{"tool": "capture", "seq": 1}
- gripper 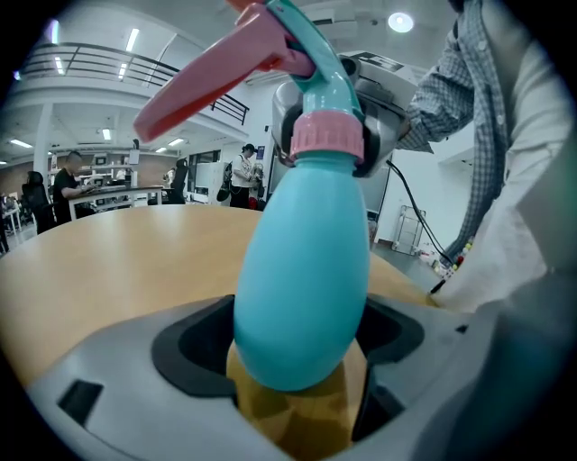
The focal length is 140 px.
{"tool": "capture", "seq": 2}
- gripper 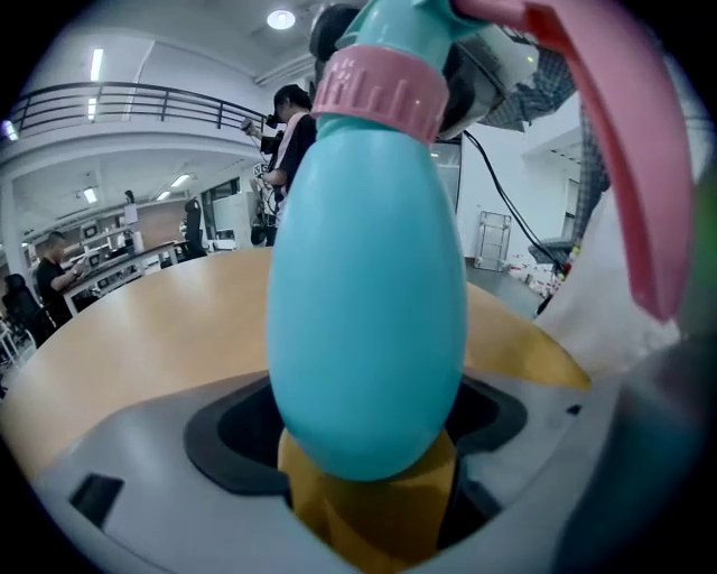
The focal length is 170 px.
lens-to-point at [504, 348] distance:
13 cm
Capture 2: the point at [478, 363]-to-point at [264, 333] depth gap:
4 cm
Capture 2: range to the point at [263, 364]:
13 cm
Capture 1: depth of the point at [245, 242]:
31 cm
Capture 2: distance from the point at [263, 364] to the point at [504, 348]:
23 cm
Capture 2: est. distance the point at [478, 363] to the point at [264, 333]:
21 cm
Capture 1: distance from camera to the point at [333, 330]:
6 cm
